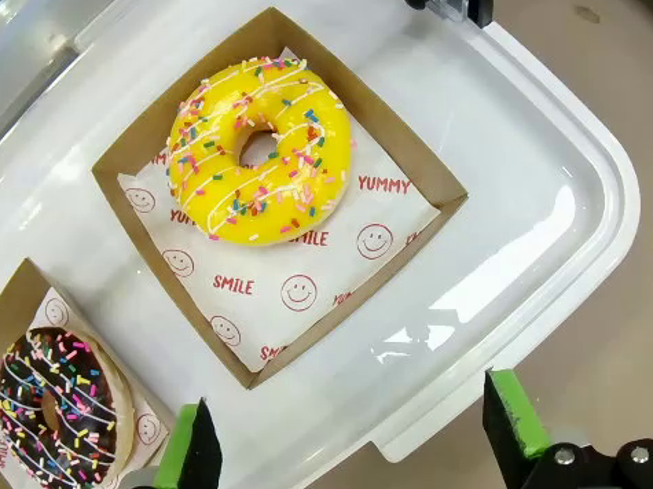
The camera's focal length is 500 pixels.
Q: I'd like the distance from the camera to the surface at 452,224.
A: about 236 mm
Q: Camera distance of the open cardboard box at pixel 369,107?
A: about 231 mm
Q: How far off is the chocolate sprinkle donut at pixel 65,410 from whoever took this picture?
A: about 214 mm
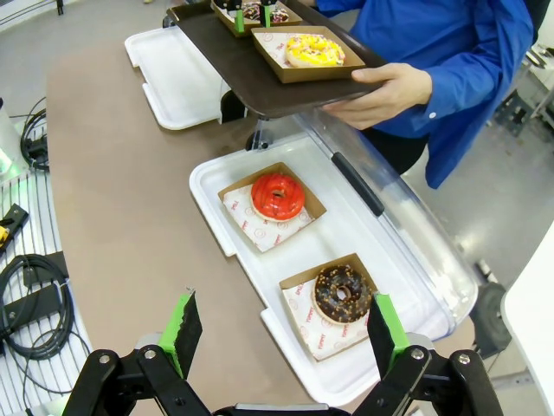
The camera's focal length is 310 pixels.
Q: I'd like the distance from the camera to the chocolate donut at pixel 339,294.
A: about 460 mm
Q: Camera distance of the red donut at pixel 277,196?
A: about 526 mm
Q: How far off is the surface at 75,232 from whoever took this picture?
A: about 467 mm
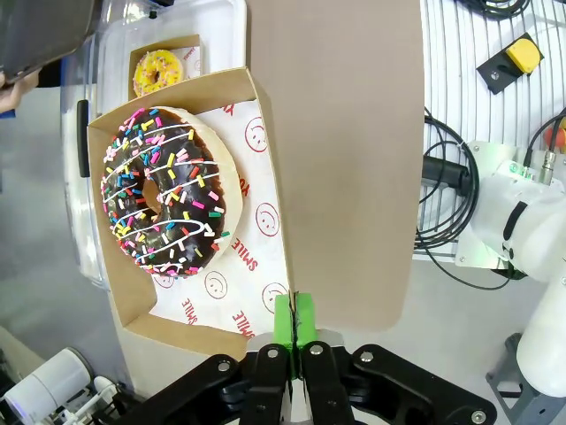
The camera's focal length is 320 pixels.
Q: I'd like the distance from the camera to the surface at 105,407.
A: about 2123 mm
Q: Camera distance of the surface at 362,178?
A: about 441 mm
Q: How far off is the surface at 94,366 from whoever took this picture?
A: about 2281 mm
